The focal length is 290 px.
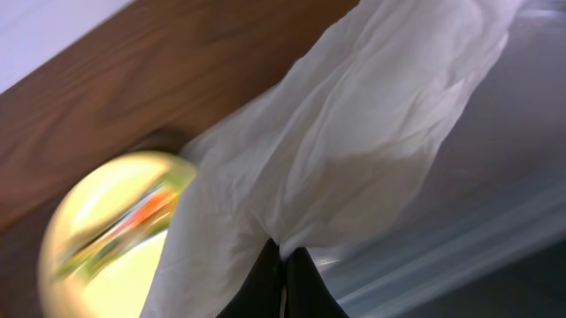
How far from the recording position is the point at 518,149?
0.747 feet

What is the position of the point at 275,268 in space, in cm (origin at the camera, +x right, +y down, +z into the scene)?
(-0.1, 2.8, 7.3)

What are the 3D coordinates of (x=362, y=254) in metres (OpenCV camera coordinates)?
(0.068, 0.081, 0.238)

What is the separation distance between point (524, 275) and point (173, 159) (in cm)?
30.0

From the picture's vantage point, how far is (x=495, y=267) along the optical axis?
220mm

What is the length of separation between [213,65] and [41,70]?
0.215m

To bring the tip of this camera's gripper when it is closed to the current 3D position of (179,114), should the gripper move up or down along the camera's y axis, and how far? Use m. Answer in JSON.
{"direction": "up", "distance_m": 0.079}

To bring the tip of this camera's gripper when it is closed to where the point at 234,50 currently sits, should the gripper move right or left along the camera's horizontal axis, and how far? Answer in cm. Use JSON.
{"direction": "left", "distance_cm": 4.6}

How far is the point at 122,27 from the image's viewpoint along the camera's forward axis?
1.042 ft

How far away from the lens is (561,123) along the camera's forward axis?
0.737 feet

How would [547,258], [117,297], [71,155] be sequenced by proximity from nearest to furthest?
[547,258] → [117,297] → [71,155]

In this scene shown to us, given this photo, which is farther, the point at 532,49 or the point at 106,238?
the point at 106,238

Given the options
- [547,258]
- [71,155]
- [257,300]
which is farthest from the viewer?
[71,155]

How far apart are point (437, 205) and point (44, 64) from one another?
1.444 feet

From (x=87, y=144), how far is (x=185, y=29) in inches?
6.34

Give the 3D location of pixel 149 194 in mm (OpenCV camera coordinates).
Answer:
(-126, 36, 276)

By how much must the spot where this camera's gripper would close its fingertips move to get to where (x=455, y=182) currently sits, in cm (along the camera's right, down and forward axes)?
(14.3, -1.5, 13.8)

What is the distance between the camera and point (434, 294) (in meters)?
0.225

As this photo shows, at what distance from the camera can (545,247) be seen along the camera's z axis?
0.709 feet

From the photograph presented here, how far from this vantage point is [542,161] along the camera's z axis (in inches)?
8.82

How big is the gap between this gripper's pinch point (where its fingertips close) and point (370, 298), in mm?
176

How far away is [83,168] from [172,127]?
0.360 feet

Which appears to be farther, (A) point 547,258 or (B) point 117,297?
(B) point 117,297

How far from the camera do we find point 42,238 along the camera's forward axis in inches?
11.60

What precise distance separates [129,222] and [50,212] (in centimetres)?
9.6

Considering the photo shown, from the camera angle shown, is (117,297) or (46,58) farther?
(46,58)

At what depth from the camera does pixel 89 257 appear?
0.278 m
